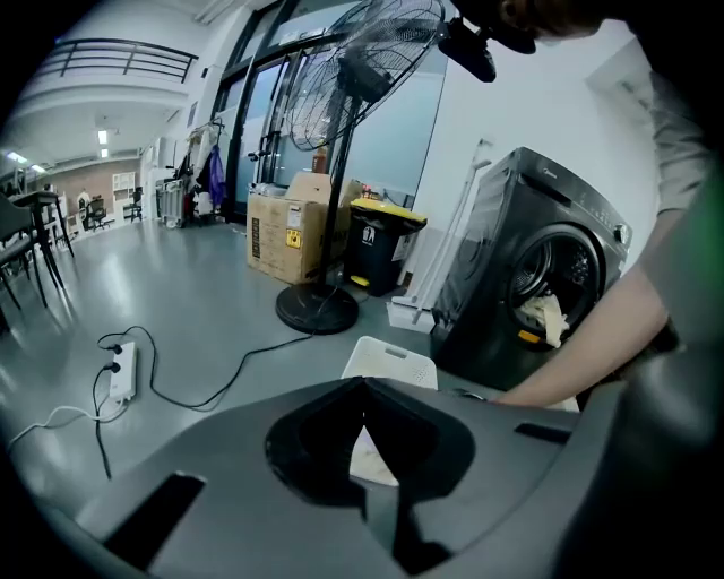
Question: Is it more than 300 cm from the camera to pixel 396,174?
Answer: No

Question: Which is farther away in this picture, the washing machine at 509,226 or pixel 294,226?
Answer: Pixel 294,226 lies farther out.

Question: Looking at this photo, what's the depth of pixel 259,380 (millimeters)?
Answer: I'd say 450 mm.

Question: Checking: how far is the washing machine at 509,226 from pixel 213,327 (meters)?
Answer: Close to 1.087 m.

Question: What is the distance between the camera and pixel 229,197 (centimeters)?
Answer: Maybe 195.6 cm.

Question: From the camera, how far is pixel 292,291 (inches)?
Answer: Roughly 33.2 in from the viewpoint.

